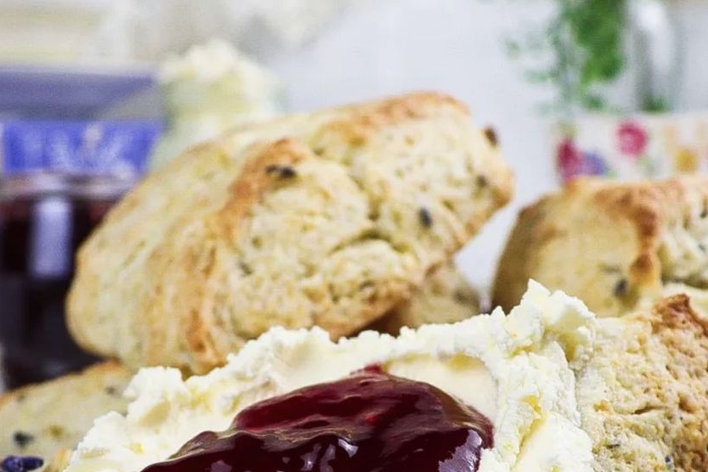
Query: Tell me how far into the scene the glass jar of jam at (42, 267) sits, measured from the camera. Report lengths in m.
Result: Its depth is about 0.39 meters.
